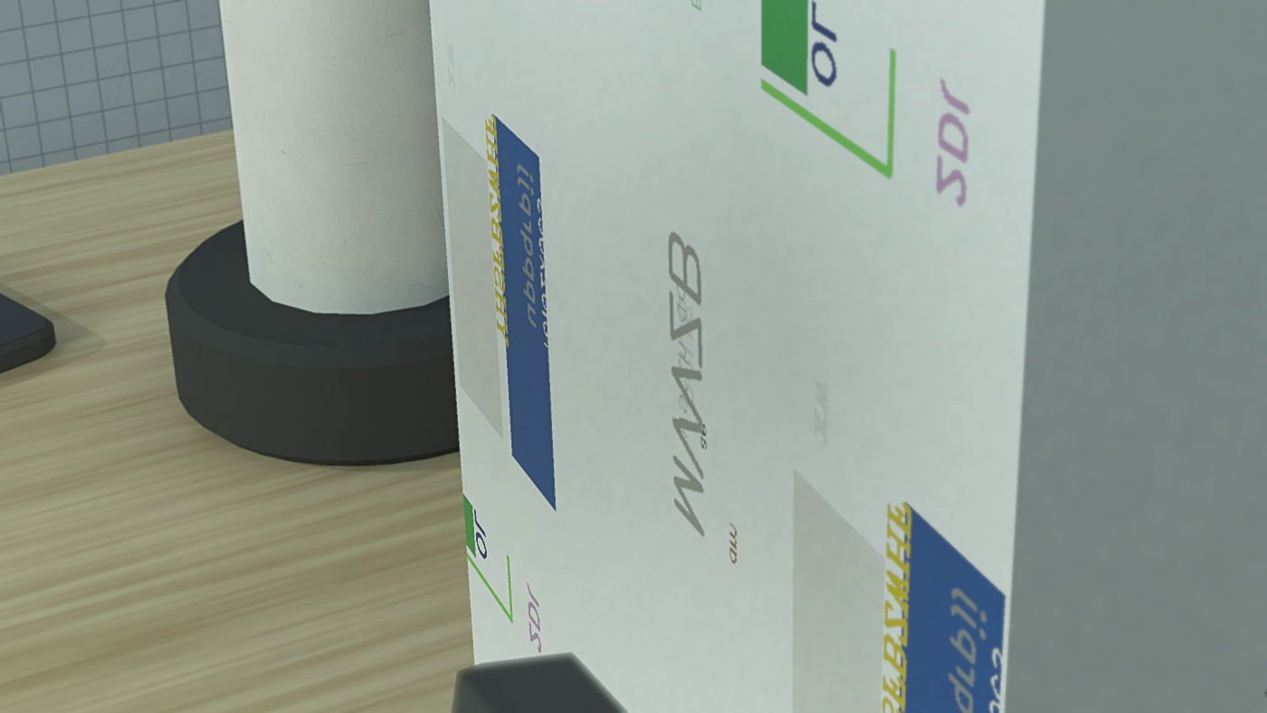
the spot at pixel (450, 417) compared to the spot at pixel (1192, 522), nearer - The spot at pixel (1192, 522).
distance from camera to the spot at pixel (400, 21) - 57.0 cm.
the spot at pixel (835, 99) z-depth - 24.8 cm.
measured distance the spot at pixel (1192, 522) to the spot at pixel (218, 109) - 87.2 cm.
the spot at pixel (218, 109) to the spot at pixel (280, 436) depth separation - 46.8 cm.
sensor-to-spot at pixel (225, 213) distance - 75.6 cm.
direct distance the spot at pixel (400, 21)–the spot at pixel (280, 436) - 11.3 cm.
